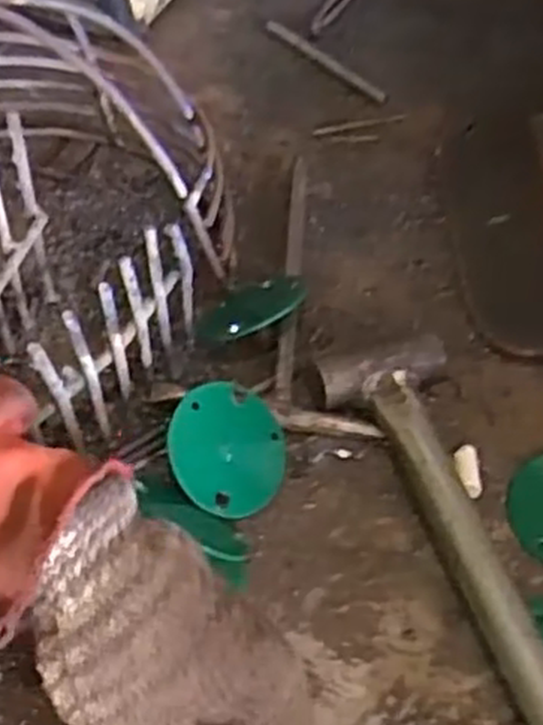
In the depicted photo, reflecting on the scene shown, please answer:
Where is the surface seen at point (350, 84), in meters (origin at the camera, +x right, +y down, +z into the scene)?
(0.057, -0.201, 0.638)

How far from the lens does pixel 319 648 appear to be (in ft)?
1.301

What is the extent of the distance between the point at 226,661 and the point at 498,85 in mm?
470

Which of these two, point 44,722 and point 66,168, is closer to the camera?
point 44,722

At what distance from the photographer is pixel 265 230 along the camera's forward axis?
0.552 m

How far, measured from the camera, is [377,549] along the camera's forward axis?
43.3 cm

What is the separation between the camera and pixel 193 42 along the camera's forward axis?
68.0cm

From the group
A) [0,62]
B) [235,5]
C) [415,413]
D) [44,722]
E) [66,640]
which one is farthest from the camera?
[235,5]

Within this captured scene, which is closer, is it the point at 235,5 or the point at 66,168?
the point at 66,168

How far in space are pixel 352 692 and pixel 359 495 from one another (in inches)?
4.03

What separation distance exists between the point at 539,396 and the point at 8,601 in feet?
1.044

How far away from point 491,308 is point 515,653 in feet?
0.685

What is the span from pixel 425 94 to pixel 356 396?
27.5cm

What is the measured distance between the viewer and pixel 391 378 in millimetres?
466

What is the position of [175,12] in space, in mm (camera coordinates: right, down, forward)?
(-76, -276, 691)

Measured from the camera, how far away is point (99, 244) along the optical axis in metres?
0.544

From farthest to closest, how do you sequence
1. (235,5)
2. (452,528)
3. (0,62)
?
1. (235,5)
2. (0,62)
3. (452,528)

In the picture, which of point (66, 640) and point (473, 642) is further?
point (473, 642)

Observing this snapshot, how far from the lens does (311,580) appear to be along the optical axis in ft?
1.374

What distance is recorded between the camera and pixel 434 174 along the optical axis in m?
0.578

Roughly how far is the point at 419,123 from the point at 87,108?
228 millimetres

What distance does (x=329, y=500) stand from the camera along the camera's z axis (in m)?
0.447

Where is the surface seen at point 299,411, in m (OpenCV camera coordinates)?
(0.015, 0.027, 0.462)
